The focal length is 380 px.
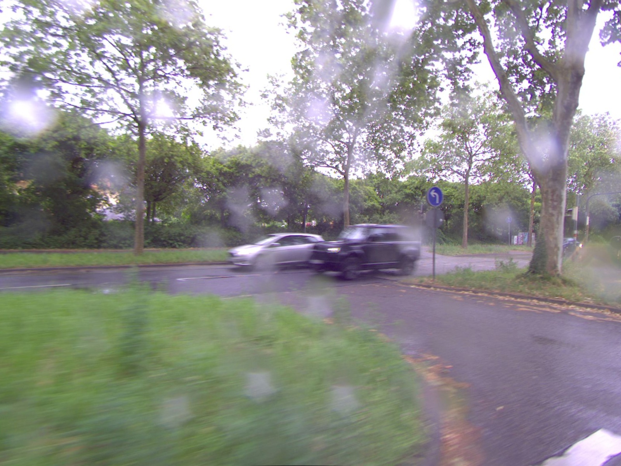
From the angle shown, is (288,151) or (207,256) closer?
(207,256)

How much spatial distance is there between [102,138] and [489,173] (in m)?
27.6

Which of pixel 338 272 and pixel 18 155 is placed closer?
pixel 338 272

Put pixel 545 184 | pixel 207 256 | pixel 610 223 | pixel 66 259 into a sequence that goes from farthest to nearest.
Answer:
pixel 610 223 → pixel 207 256 → pixel 66 259 → pixel 545 184

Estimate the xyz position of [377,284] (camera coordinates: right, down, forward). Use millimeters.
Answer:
(1994, 1466, 11445)

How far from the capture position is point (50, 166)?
19.0 metres

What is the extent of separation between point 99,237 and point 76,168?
3.78 metres

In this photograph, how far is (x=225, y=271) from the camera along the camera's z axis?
536 inches

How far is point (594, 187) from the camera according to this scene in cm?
4493

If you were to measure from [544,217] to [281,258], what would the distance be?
9341 mm

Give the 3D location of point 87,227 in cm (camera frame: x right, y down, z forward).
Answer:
(-1244, -31, 2101)

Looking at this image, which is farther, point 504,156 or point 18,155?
point 504,156

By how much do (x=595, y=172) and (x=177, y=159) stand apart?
137 ft

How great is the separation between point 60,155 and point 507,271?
23.9 m

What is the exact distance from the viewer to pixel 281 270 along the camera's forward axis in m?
14.3

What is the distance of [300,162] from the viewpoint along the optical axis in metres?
24.4

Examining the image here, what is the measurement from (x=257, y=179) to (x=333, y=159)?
17.4ft

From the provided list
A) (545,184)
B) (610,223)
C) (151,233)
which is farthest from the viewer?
(610,223)

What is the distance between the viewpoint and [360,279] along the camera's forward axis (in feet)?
40.1

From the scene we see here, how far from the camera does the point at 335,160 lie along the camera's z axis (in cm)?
2611

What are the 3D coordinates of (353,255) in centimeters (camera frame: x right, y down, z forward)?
(152, 79, 1371)

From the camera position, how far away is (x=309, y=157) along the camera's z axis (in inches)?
919

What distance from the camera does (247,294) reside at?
6098mm
